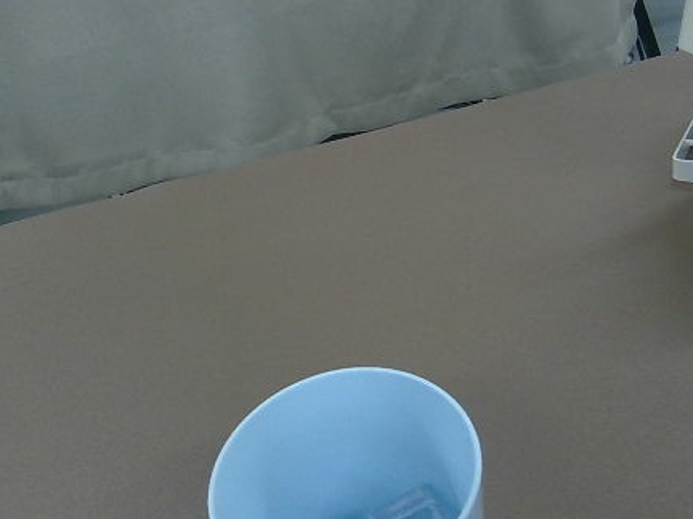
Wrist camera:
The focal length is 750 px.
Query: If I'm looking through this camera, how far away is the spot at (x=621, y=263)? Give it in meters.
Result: The depth is 0.382m.
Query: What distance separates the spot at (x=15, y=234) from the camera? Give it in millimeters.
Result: It's roughly 564mm from the lens.
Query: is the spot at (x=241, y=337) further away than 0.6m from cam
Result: No
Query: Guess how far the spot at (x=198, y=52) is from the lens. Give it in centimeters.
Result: Roughly 109.2cm from the viewpoint.
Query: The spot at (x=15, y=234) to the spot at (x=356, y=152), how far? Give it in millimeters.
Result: Roughly 267mm.
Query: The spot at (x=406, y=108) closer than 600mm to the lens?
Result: No
